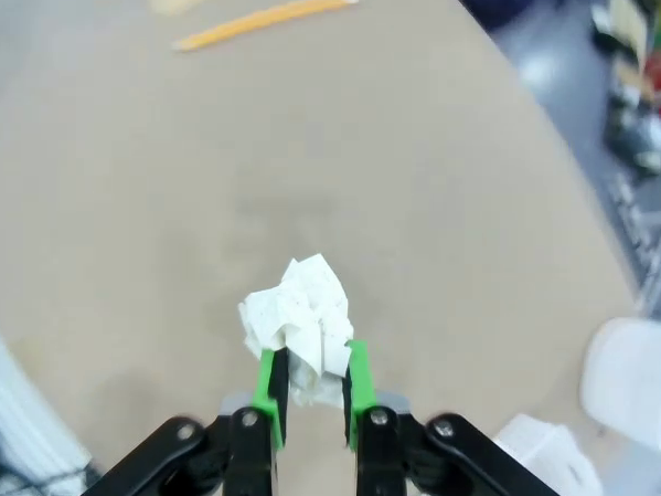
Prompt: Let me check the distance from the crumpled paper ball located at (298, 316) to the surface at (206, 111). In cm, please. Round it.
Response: 26 centimeters

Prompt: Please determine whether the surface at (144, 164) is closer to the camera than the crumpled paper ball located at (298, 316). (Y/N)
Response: N

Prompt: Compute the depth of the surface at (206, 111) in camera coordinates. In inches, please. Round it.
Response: 13 inches

